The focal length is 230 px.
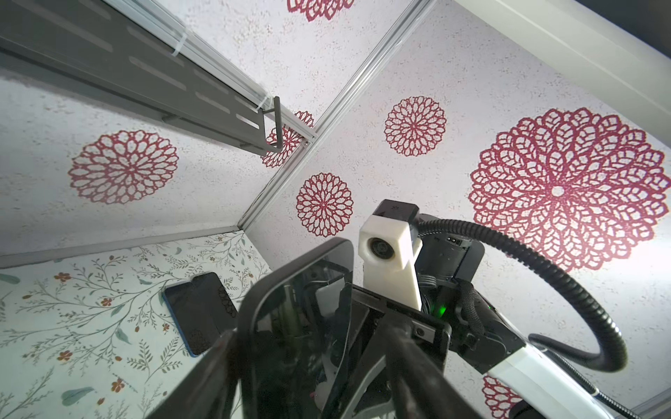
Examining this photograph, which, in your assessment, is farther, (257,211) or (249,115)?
(257,211)

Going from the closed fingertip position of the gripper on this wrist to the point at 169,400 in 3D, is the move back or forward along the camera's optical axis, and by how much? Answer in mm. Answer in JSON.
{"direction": "back", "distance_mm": 34}

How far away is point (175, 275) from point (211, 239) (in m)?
0.170

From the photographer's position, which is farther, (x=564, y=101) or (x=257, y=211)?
(x=257, y=211)

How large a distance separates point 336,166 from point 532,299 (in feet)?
2.045

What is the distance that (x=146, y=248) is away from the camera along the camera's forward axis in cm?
53.2

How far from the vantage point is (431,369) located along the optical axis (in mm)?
68

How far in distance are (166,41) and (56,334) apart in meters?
0.413

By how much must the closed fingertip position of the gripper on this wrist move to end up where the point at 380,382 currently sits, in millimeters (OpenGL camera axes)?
(38, -53, -52)

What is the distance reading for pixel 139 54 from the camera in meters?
0.269

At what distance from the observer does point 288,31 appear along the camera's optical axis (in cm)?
44.7

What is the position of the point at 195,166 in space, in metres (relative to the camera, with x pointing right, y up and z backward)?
(-0.283, 0.088, -0.538)

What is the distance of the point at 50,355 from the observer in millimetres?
316

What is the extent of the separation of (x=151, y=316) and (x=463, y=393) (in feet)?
2.612

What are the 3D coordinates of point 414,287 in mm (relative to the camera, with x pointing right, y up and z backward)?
(71, -56, -174)

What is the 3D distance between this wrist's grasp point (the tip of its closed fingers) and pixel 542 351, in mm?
294

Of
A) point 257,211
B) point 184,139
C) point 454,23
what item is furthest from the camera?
point 257,211

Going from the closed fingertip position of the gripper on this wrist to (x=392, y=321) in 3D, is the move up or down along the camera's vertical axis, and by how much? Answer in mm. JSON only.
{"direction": "down", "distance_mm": 28}

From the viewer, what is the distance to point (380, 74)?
707 millimetres

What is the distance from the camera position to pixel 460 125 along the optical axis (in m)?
0.637

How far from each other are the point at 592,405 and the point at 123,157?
0.696 metres

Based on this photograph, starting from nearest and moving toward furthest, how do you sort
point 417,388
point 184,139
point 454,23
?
point 417,388 < point 184,139 < point 454,23

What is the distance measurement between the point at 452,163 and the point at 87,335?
836 mm

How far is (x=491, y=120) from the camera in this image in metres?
0.609

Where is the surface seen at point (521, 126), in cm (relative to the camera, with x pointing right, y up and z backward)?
(50.8, 18.9, -58.6)

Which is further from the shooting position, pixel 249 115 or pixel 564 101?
pixel 564 101

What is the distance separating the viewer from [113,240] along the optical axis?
0.504 m
